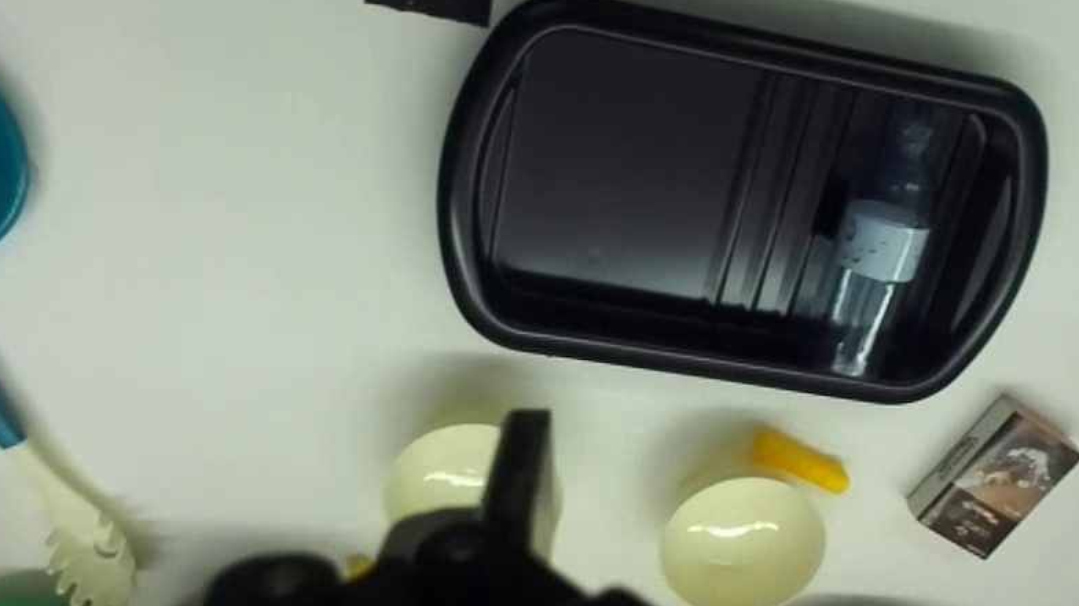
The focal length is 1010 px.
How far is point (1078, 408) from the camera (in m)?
0.508
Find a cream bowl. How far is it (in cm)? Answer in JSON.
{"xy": [744, 546], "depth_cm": 50.5}
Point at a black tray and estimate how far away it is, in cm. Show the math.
Location: (621, 175)
Endpoints: (441, 149), (1029, 267)
Span in pixels = √((1029 − 441)² + (267 − 149)²) = 600 px
Actual span ≈ 24.8 cm
Distance = focal length × actual span ÷ span in pixels = 1010 × 24.8 ÷ 600 = 41.7 cm
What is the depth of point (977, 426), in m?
0.497
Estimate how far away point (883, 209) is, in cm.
42.2
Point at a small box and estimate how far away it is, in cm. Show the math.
Location: (994, 476)
Endpoints: (940, 536), (1046, 419)
Span in pixels = √((1046 − 940)² + (536 − 419)²) = 158 px
Actual span ≈ 7.9 cm
Distance = focal length × actual span ÷ span in pixels = 1010 × 7.9 ÷ 158 = 50.5 cm
